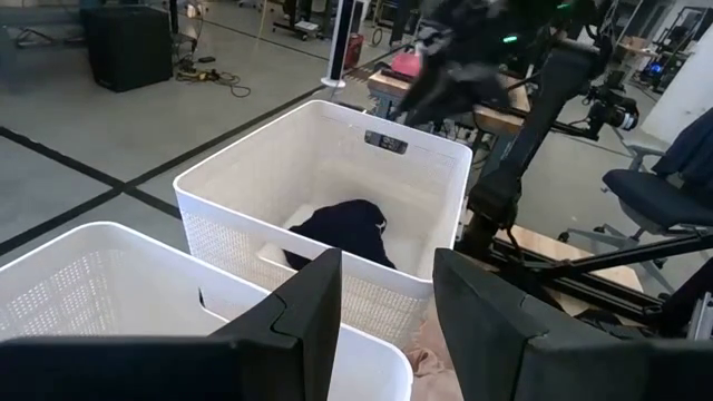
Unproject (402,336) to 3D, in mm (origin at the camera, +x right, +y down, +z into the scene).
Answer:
(45, 137, 371)

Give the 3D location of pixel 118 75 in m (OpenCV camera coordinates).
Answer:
(-1.895, -1.015, 2.816)

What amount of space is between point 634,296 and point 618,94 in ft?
3.596

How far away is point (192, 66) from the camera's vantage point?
361.3cm

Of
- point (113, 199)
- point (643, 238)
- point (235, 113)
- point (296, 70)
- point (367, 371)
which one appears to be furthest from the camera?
point (296, 70)

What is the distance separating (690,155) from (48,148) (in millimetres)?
3741

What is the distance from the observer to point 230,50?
432.6 centimetres

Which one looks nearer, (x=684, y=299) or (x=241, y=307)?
(x=241, y=307)

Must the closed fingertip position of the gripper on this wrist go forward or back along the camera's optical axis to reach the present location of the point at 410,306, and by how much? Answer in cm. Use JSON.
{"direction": "forward", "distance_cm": 23.2}

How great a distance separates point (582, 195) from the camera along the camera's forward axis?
2.992 m

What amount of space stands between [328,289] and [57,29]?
384.7cm

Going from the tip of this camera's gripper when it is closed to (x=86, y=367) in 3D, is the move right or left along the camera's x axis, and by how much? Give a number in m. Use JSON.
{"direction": "left", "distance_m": 0.036}

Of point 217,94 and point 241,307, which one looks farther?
point 217,94

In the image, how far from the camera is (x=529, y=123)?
0.616 m

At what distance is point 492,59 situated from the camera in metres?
0.380

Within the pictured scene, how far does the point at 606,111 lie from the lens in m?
1.452

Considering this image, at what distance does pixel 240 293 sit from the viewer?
0.957ft

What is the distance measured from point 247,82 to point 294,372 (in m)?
3.942

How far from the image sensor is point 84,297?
30.9 cm

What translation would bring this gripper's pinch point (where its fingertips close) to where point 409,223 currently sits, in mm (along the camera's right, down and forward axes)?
(88, 19, 596)

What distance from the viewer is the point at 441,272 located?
97 millimetres

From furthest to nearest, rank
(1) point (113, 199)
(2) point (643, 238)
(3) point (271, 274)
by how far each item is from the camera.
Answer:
(2) point (643, 238) > (1) point (113, 199) > (3) point (271, 274)

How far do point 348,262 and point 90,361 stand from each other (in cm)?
30.6

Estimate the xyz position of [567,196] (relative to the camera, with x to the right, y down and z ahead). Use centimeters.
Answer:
(170.2, -5.9, 292.7)

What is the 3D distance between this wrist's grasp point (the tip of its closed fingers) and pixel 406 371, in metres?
0.168

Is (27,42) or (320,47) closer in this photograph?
(27,42)

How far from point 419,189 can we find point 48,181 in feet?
7.022
